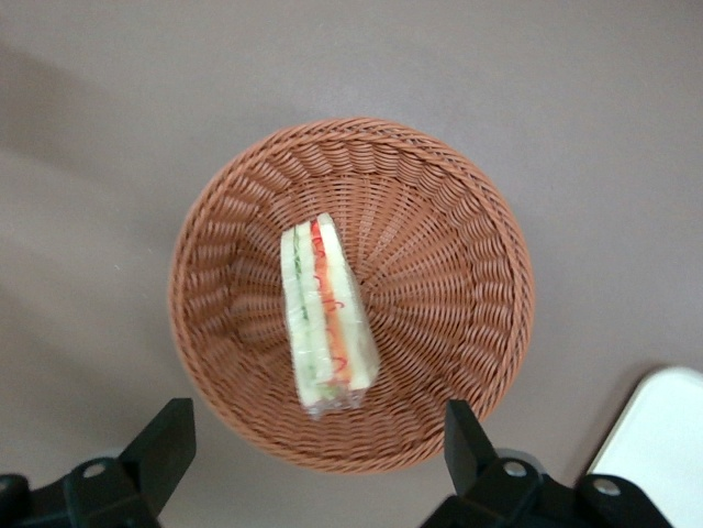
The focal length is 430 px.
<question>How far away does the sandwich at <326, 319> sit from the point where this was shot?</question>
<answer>30 cm.</answer>
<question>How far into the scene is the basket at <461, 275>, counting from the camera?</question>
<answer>38 cm.</answer>
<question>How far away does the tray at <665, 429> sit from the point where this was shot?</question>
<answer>40 cm.</answer>
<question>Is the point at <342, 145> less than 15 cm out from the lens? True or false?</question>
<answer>False.</answer>
